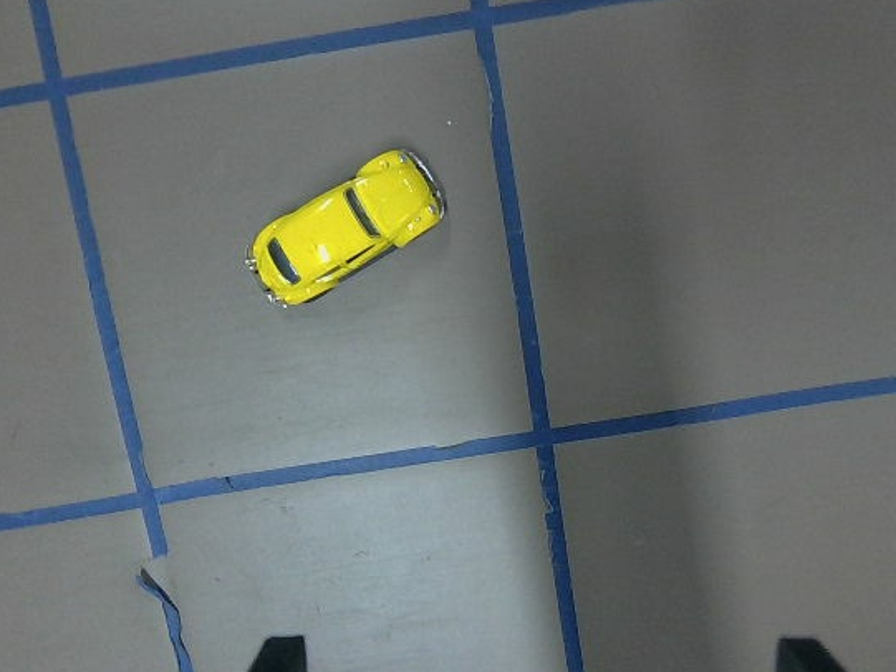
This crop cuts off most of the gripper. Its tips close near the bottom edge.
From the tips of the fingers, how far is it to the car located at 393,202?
0.298 meters
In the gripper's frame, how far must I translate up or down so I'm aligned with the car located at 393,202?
up 0.123 meters
